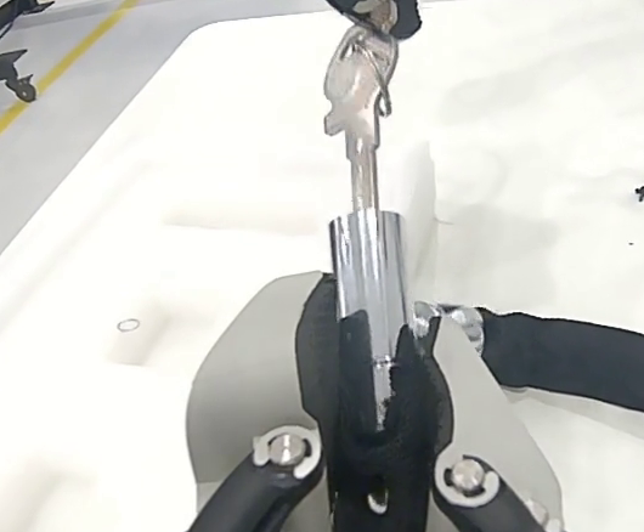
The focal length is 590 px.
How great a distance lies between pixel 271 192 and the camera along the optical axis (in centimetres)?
34.8

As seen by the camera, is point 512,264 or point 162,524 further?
point 512,264

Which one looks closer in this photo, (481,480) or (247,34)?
(481,480)

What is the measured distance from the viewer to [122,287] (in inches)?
12.38

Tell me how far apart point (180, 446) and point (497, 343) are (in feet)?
0.450

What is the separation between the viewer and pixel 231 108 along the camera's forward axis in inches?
20.14

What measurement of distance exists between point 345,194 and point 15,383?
0.188 meters

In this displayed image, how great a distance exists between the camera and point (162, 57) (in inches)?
95.94

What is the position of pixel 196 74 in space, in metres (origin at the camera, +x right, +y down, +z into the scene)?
(-0.117, -0.178, 0.576)

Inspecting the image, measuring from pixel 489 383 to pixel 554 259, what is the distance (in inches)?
8.97

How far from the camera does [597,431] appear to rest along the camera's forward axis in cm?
22.7

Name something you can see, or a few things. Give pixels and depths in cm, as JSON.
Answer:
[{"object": "silver key", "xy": [361, 103], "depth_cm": 14.6}]

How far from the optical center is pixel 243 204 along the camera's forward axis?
35.0 centimetres

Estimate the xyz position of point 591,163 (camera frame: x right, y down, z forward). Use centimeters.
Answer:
(17.2, -6.7, 36.6)

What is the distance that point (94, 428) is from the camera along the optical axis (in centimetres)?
24.5

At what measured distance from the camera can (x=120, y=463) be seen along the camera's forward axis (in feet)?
0.741

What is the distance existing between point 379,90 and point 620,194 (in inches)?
9.80

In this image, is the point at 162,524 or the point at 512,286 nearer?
the point at 162,524
